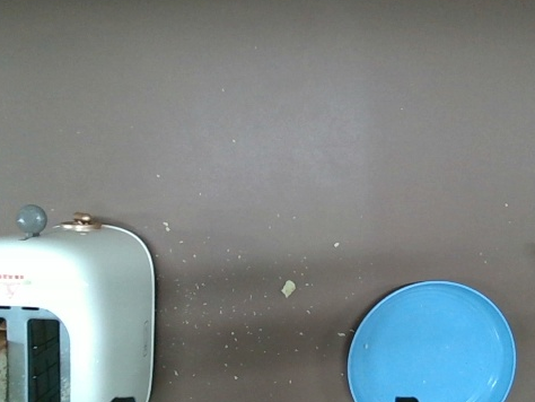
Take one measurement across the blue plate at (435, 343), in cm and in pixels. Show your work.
Physical span: about 19.7 cm
Edge pixels: (350, 352), (514, 368)
Apparent span = sqrt((514 - 350)^2 + (368 - 352)^2) = 165 px
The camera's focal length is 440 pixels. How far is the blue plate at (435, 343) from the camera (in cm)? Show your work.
Depth = focal length * physical span / apparent span = 440 * 19.7 / 165 = 52.5 cm
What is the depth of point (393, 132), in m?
0.498
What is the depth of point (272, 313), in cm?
51.3
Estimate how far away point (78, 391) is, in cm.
34.5
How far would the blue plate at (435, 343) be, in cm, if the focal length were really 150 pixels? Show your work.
Depth = focal length * physical span / apparent span = 150 * 19.7 / 165 = 17.9 cm
